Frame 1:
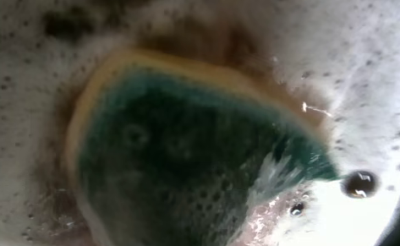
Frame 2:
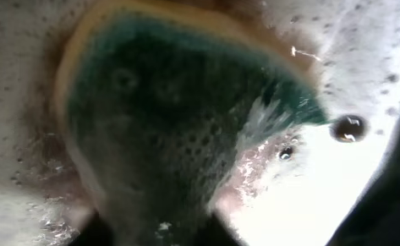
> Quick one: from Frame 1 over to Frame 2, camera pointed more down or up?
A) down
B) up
A
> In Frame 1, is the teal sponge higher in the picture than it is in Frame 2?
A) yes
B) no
B
